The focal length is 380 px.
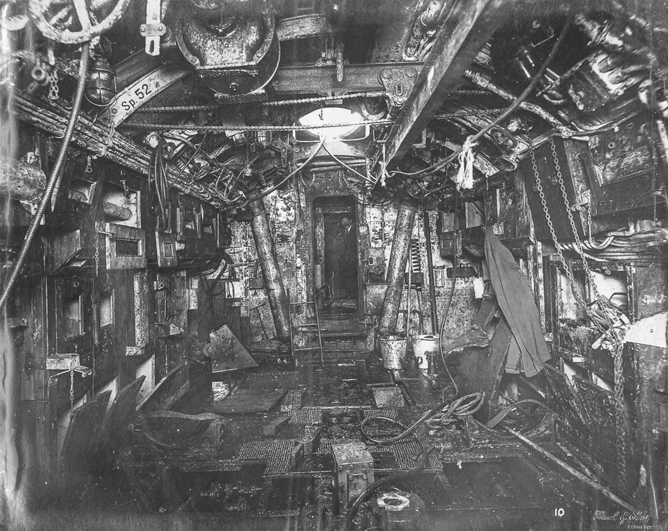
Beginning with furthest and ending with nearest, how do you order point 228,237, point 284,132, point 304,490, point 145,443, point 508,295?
point 228,237 → point 284,132 → point 508,295 → point 145,443 → point 304,490

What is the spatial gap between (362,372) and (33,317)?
5.80 meters

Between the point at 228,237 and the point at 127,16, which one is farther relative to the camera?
the point at 228,237

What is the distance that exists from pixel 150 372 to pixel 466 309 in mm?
6919

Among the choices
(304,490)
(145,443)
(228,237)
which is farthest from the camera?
(228,237)

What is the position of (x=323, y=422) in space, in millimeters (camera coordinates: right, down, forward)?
(-146, 2248, 5441)

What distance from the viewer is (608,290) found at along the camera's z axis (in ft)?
13.8

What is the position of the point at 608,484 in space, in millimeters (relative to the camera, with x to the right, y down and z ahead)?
(2671, 2133, 3697)

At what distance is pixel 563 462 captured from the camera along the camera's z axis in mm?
4051

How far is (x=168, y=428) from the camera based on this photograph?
5.01m

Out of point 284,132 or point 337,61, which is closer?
point 337,61

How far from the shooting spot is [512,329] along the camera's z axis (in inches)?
207

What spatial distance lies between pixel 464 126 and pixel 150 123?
4219 mm

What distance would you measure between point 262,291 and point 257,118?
506 cm

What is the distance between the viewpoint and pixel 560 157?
4461 mm

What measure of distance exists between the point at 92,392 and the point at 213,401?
227cm

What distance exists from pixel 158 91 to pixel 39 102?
1.09 m

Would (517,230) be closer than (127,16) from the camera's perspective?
No

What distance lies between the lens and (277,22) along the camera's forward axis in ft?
11.6

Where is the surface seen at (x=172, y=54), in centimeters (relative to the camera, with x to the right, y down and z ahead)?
(-146, -190, 344)

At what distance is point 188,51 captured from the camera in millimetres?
3389

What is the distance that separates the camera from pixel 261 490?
3906 millimetres

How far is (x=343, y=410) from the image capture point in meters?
5.86
